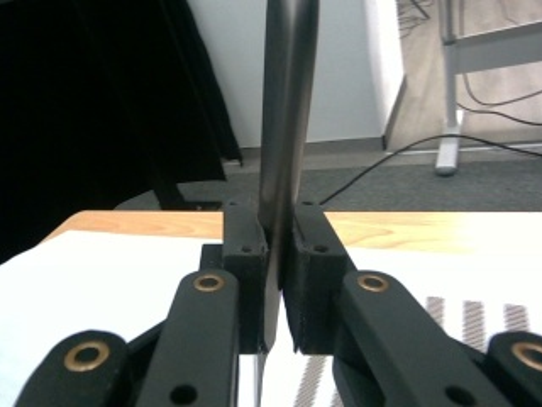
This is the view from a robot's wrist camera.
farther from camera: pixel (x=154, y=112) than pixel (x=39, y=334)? Yep.
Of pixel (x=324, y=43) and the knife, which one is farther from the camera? Pixel (x=324, y=43).
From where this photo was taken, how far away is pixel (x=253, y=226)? 0.088 m.
